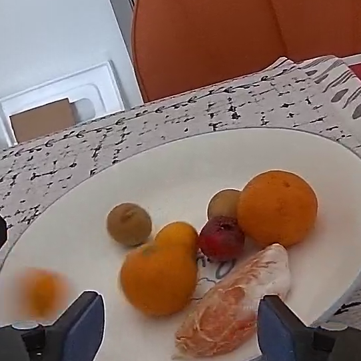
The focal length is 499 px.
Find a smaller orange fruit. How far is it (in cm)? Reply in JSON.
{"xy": [176, 236], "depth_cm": 26.7}
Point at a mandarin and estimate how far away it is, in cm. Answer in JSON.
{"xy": [159, 279], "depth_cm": 23.6}
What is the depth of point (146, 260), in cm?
24.2
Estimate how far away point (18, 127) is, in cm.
180.0
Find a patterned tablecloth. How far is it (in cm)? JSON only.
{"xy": [230, 104], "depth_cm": 45.7}
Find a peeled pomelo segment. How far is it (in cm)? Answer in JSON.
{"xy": [233, 301], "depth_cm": 21.2}
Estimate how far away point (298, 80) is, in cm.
46.2
